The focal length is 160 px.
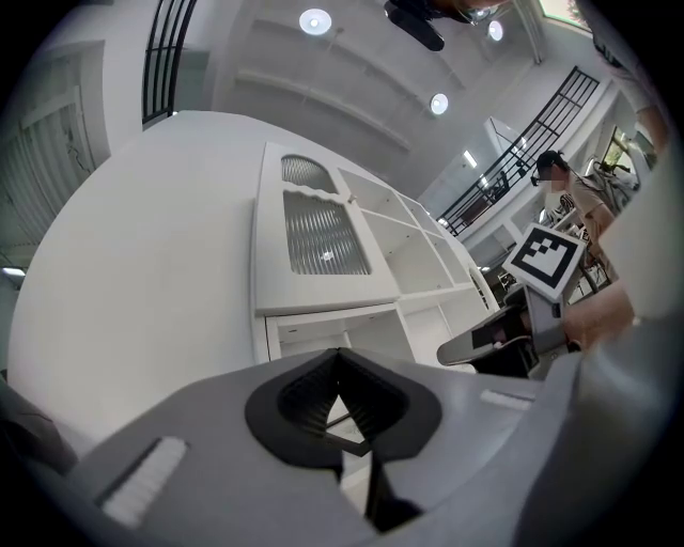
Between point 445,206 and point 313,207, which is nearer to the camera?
point 313,207

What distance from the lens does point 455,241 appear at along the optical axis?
2.12 metres

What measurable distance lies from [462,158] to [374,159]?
3328 mm

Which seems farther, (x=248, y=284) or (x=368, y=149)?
(x=368, y=149)

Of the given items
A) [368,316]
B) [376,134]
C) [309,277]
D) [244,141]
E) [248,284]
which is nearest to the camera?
[309,277]

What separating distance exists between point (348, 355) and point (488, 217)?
5.35m

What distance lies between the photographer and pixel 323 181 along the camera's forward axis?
1.611 feet

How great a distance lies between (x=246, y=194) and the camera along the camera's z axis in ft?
2.17

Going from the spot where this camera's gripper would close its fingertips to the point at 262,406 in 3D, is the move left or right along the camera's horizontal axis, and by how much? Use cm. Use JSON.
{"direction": "left", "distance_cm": 3.8}

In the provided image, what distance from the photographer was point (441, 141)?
12.690 ft

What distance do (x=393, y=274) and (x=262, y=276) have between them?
747 millimetres

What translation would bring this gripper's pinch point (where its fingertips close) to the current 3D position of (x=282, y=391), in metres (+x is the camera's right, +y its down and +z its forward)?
(-0.034, -0.001, -0.052)

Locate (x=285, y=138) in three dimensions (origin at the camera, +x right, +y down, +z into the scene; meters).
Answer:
(-0.578, -1.380, 1.335)

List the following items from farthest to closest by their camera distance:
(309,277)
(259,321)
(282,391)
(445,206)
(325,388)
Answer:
(445,206)
(309,277)
(259,321)
(325,388)
(282,391)

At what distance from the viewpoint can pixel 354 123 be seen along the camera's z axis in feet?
11.73

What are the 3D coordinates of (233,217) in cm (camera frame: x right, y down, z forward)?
(-43.8, -22.0, 56.3)

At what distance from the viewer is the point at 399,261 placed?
2.701ft

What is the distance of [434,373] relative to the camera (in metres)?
0.07

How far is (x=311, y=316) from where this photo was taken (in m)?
0.25

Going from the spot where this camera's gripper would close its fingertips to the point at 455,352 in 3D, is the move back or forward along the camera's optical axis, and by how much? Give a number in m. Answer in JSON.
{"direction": "forward", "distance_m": 0.031}

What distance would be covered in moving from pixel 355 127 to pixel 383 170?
5.660 feet

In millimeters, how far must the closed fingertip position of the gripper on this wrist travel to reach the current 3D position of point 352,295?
179

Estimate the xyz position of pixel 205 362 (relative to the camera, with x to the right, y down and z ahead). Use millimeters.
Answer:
(-336, 226, 296)

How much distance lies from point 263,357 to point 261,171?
1.459 ft

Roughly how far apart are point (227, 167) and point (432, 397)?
1142 mm

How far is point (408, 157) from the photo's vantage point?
14.732 ft

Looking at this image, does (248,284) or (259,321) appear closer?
(259,321)
